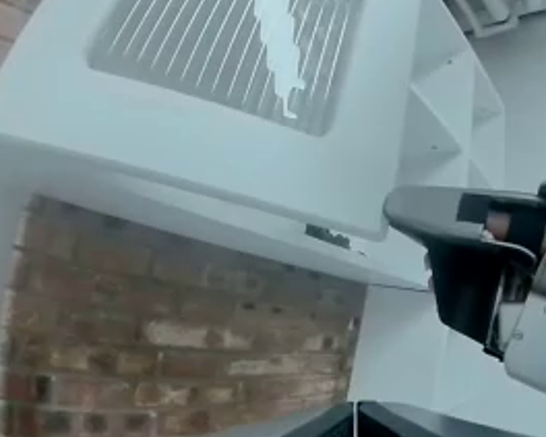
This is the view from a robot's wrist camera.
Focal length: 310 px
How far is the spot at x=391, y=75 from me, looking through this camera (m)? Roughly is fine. ~0.24 m
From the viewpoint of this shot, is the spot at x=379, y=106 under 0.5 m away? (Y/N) Y
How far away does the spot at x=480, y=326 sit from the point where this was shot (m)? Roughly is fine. ~0.17 m
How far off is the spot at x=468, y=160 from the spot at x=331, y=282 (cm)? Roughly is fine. ~45 cm
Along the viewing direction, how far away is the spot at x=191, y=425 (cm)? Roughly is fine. ~55 cm
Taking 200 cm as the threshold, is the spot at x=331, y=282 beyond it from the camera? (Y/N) N
